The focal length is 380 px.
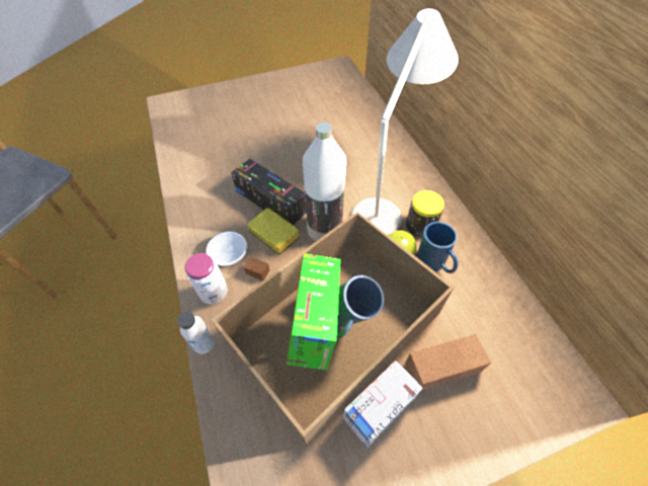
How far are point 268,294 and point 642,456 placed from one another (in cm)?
156.3

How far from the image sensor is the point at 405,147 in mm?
1132

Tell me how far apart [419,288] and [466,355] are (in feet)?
0.54

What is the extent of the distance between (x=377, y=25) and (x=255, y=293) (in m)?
1.10

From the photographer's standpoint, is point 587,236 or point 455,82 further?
point 455,82

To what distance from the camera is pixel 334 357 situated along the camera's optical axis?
763 millimetres

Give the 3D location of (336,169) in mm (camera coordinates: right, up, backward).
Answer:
(25, 145, -744)

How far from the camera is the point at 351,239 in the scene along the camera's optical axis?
0.89 m

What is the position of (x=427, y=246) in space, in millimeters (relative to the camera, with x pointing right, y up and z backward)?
(226, -8, -820)

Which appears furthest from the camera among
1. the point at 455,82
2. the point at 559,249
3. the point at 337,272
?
the point at 455,82

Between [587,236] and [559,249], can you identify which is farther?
[559,249]

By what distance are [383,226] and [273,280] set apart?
13.03 inches

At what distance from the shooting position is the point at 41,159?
5.398ft

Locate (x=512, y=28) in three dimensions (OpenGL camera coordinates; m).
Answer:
(0.396, 0.449, -0.791)

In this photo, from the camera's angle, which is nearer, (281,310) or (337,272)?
(337,272)

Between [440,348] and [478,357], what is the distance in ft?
0.23

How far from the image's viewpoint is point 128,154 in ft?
7.67

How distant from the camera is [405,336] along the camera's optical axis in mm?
672

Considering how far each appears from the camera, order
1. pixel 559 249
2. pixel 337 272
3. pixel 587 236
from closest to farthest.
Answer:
pixel 337 272 < pixel 587 236 < pixel 559 249

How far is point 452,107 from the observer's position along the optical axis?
3.485ft

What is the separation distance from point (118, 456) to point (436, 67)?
1.63m

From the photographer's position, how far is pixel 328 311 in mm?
610

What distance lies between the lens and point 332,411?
62.1 centimetres
